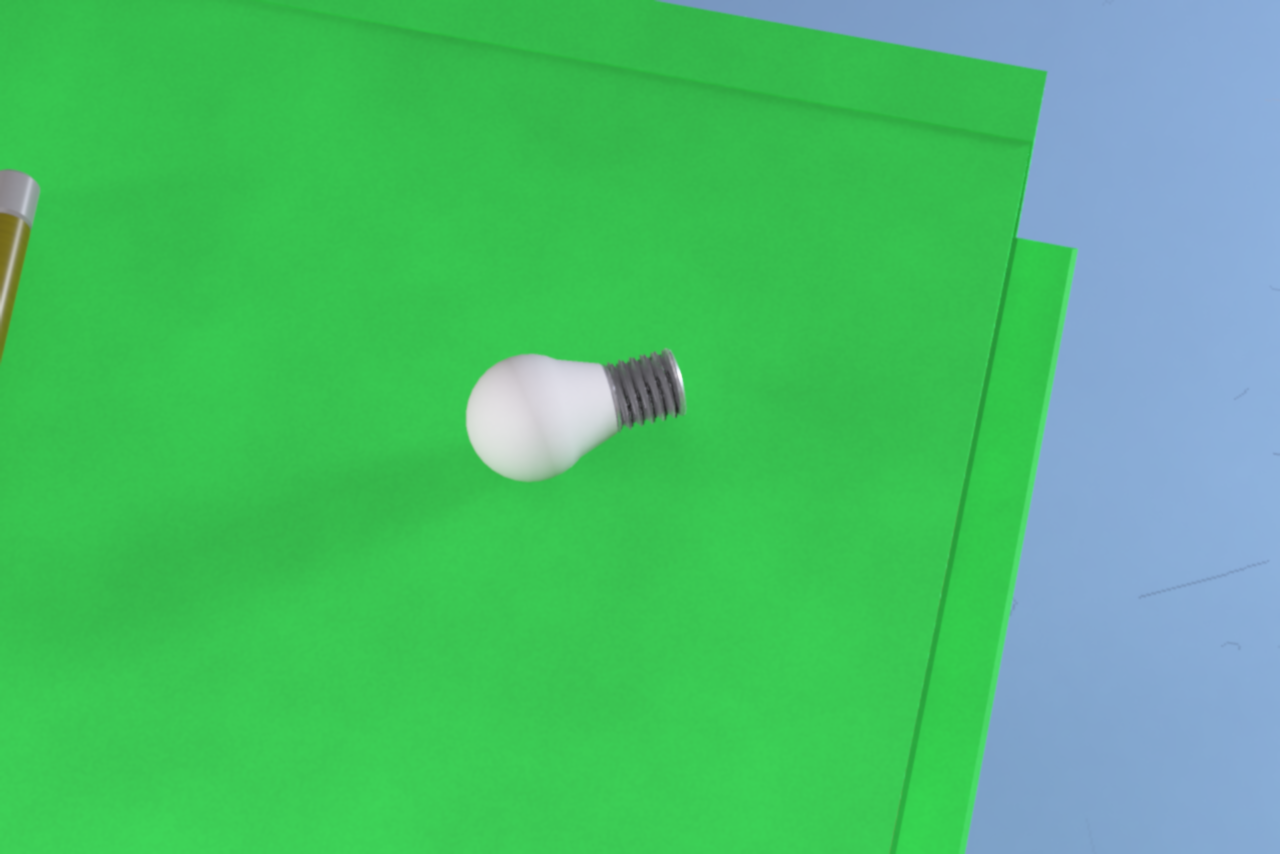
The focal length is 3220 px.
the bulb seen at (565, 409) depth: 0.523 m
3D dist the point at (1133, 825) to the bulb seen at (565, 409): 0.477 m
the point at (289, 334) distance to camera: 0.552 m
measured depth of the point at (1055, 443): 1.021 m
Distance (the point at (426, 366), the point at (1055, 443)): 0.501 m
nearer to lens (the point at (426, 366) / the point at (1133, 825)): the point at (426, 366)
